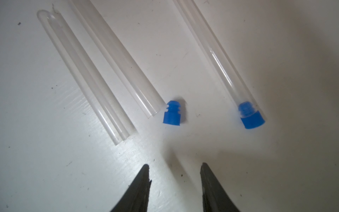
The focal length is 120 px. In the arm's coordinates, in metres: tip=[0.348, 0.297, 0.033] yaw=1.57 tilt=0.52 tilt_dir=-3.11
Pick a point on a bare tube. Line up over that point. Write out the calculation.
Bare tube: at (117, 55)
Going straight down, the gripper lands at: (173, 159)
Offset right in the image ≈ -0.059 m
Offset up in the image ≈ 0.099 m
Image right, in the arm's axes = (cos(yaw), sin(yaw)) = (cos(1.57), sin(1.57)) = (0.001, 1.000)
Image up, in the arm's axes = (-sin(yaw), cos(yaw)) = (-1.000, 0.001)
Move = offset right × image right + offset up × image up = -0.059 × (0.001, 1.000) + 0.099 × (-1.000, 0.001) = (-0.099, -0.059) m
Goal = tip + move = (0.348, 0.297) + (-0.099, -0.059) = (0.249, 0.238) m
Distance to move = √((-0.099)² + (-0.059)²) = 0.115 m
Lined up already (within 0.02 m)? 0.115 ≥ 0.02, so no
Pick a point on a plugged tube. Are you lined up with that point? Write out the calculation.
Plugged tube: at (220, 55)
Going straight down, the gripper lands at: (173, 159)
Offset right in the image ≈ 0.045 m
Offset up in the image ≈ 0.098 m
Image right, in the arm's axes = (cos(yaw), sin(yaw)) = (cos(1.57), sin(1.57)) = (0.001, 1.000)
Image up, in the arm's axes = (-sin(yaw), cos(yaw)) = (-1.000, 0.001)
Move = offset right × image right + offset up × image up = 0.045 × (0.001, 1.000) + 0.098 × (-1.000, 0.001) = (-0.098, 0.045) m
Goal = tip + move = (0.348, 0.297) + (-0.098, 0.045) = (0.250, 0.342) m
Distance to move = √((-0.098)² + 0.045²) = 0.108 m
Lined up (within 0.02 m)? 0.108 ≥ 0.02, so no
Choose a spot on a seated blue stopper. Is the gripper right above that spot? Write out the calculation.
Seated blue stopper: at (251, 119)
Going straight down, the gripper lands at: (173, 159)
Offset right in the image ≈ 0.071 m
Offset up in the image ≈ 0.039 m
Image right, in the arm's axes = (cos(yaw), sin(yaw)) = (cos(1.57), sin(1.57)) = (0.001, 1.000)
Image up, in the arm's axes = (-sin(yaw), cos(yaw)) = (-1.000, 0.001)
Move = offset right × image right + offset up × image up = 0.071 × (0.001, 1.000) + 0.039 × (-1.000, 0.001) = (-0.039, 0.071) m
Goal = tip + move = (0.348, 0.297) + (-0.039, 0.071) = (0.309, 0.368) m
Distance to move = √((-0.039)² + 0.071²) = 0.081 m
Lined up (within 0.02 m)? 0.081 ≥ 0.02, so no
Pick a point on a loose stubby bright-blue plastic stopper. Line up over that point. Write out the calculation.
Loose stubby bright-blue plastic stopper: at (172, 114)
Going straight down, the gripper lands at: (173, 159)
Offset right in the image ≈ -0.001 m
Offset up in the image ≈ 0.042 m
Image right, in the arm's axes = (cos(yaw), sin(yaw)) = (cos(1.57), sin(1.57)) = (0.001, 1.000)
Image up, in the arm's axes = (-sin(yaw), cos(yaw)) = (-1.000, 0.001)
Move = offset right × image right + offset up × image up = -0.001 × (0.001, 1.000) + 0.042 × (-1.000, 0.001) = (-0.042, -0.001) m
Goal = tip + move = (0.348, 0.297) + (-0.042, -0.001) = (0.306, 0.296) m
Distance to move = √((-0.042)² + (-0.001)²) = 0.042 m
Lined up already (within 0.02 m)? 0.042 ≥ 0.02, so no
